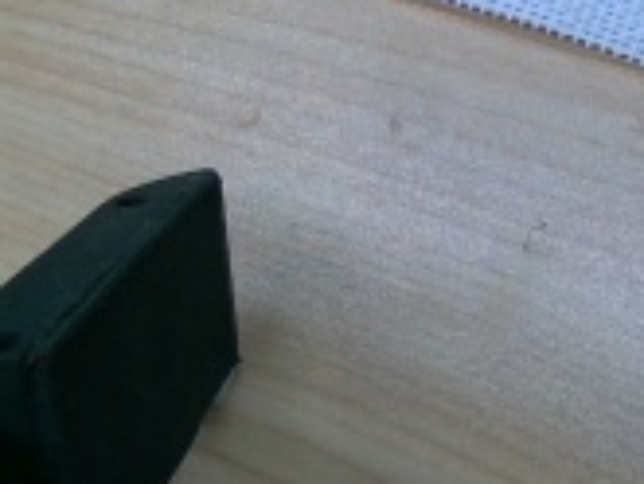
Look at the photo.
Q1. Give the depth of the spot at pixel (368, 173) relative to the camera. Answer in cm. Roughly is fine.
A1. 11 centimetres.

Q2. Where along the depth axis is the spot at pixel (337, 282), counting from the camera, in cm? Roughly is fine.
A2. 11 centimetres.

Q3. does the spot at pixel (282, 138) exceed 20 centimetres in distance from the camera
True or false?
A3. False.

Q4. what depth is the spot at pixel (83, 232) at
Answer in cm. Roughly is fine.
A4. 8 centimetres.

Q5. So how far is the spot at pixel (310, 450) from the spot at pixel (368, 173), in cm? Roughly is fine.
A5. 4 centimetres.

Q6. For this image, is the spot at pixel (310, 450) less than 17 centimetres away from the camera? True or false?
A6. True.

